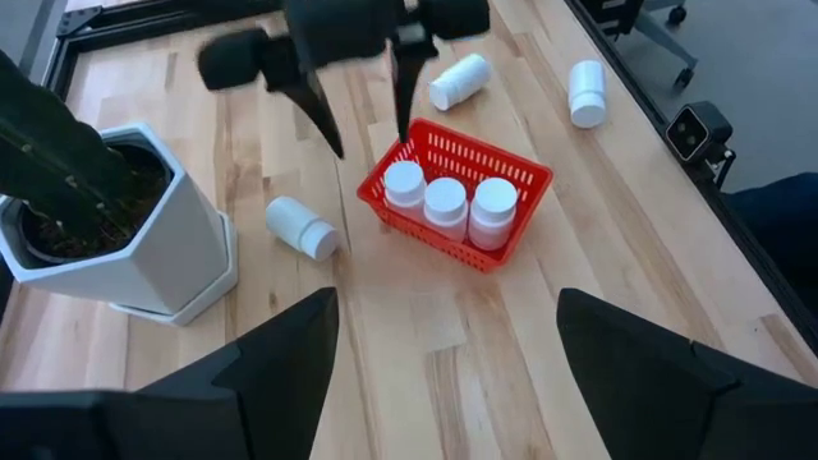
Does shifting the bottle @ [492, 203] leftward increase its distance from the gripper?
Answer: No.
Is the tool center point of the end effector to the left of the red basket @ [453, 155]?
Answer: Yes.
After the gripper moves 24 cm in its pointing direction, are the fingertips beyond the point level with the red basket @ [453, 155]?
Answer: No.
